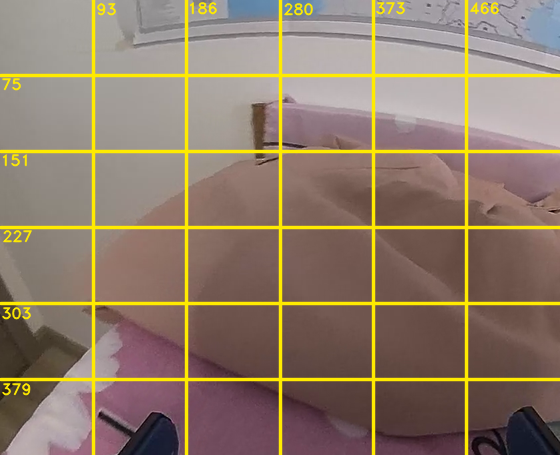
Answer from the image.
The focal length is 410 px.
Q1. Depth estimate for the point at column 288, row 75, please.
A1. ~38.0 cm.

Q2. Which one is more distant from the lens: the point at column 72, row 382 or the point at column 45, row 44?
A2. The point at column 45, row 44.

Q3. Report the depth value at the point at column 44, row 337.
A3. ~116.4 cm.

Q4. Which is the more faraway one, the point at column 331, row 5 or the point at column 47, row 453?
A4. The point at column 331, row 5.

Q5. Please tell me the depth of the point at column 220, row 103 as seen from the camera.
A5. ~43.2 cm.

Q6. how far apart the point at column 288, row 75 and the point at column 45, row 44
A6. ~38.5 cm.

